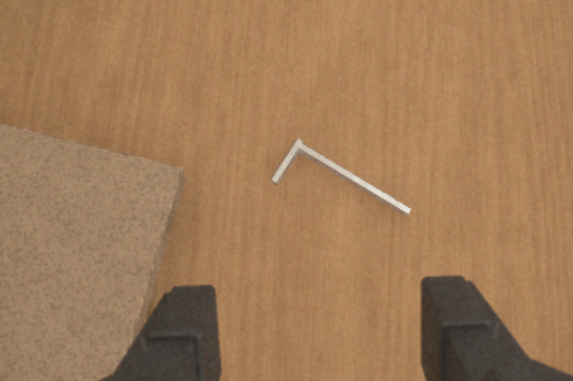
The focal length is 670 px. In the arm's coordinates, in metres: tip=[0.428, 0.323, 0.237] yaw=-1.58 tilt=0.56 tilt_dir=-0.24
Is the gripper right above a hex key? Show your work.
Hex key: at (336, 170)
Spot straight below the gripper: (272, 350)
Gap right in the image ≈ 0.030 m
Gap up in the image ≈ 0.076 m
Image right, in the arm's axes = (cos(yaw), sin(yaw)) = (cos(-1.58), sin(-1.58)) = (-0.009, -1.000)
Image up, in the arm's axes = (-sin(yaw), cos(yaw)) = (1.000, -0.009)
Move = gap right × image right + gap up × image up = 0.030 × (-0.009, -1.000) + 0.076 × (1.000, -0.009) = (0.076, -0.031) m
New position = tip + move = (0.428, 0.323) + (0.076, -0.031) = (0.504, 0.292) m
Length of the move = √(0.076² + (-0.031)²) = 0.082 m
Lined up (within 0.02 m)? 0.082 ≥ 0.02, so no
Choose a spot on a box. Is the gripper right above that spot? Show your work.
Box: at (10, 279)
Spot straight below the gripper: (272, 350)
Gap right in the image ≈ -0.098 m
Gap up in the image ≈ 0.028 m
Image right, in the arm's axes = (cos(yaw), sin(yaw)) = (cos(-1.58), sin(-1.58)) = (-0.009, -1.000)
Image up, in the arm's axes = (-sin(yaw), cos(yaw)) = (1.000, -0.009)
Move = gap right × image right + gap up × image up = -0.098 × (-0.009, -1.000) + 0.028 × (1.000, -0.009) = (0.029, 0.098) m
New position = tip + move = (0.428, 0.323) + (0.029, 0.098) = (0.457, 0.421) m
Length of the move = √(0.029² + 0.098²) = 0.102 m
Lined up (within 0.02 m)? 0.102 ≥ 0.02, so no
